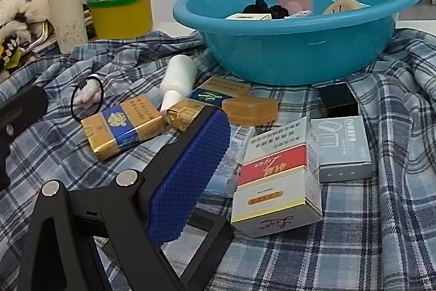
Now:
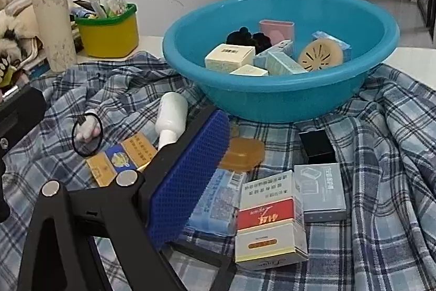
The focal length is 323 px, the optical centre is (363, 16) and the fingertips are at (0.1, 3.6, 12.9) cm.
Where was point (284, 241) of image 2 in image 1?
[292, 192]
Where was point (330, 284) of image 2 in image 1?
[351, 255]
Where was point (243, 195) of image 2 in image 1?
[249, 150]
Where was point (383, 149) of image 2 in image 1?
[413, 102]
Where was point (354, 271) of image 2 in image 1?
[382, 236]
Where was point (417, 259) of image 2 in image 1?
out of view
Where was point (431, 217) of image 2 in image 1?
out of view
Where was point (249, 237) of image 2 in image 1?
[250, 192]
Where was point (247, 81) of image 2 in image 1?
[261, 23]
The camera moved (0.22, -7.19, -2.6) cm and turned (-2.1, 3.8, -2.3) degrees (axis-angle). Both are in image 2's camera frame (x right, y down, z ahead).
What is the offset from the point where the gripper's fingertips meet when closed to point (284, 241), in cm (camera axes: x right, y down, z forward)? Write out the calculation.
In image 1: (292, 192)
Lens distortion: too large to triangulate
Depth ≈ 19.1 cm
Right of the camera ≈ -5.8 cm
Down from the camera ≈ 16.6 cm
From the fingertips = (right, down, depth) - fingertips = (-5.8, 16.6, 19.1) - (0.1, 3.6, 12.9) = (-5.9, 13.0, 6.2) cm
Between the fingers? no
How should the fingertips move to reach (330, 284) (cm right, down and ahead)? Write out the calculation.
In image 1: (351, 255)
Lens distortion: too large to triangulate
Depth ≈ 18.7 cm
Right of the camera ≈ -2.6 cm
Down from the camera ≈ 21.1 cm
From the fingertips = (right, down, depth) - fingertips = (-2.6, 21.1, 18.7) - (0.1, 3.6, 12.9) = (-2.7, 17.5, 5.8) cm
Between the fingers? no
